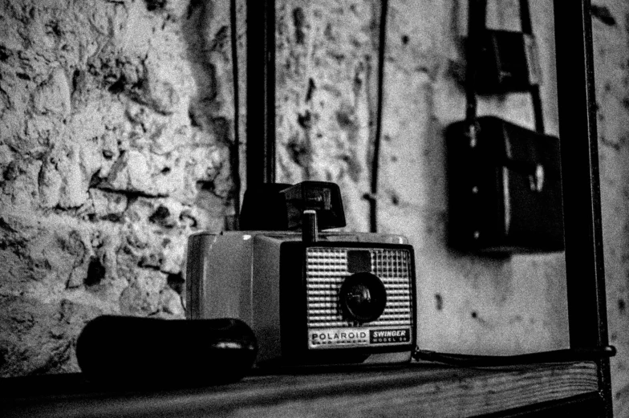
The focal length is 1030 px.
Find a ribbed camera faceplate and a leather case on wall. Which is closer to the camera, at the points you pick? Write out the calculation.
Ribbed camera faceplate: at (335, 274), depth ~ 68.4 cm
Leather case on wall: at (504, 188), depth ~ 116.1 cm
Depths: 68.4 < 116.1
Closer: ribbed camera faceplate
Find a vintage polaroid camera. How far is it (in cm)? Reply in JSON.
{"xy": [306, 281], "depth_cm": 67.1}
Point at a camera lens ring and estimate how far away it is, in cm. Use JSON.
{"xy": [363, 297], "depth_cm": 69.8}
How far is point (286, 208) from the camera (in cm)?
76.7
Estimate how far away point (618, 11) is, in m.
1.595
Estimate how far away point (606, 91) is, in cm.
152.8
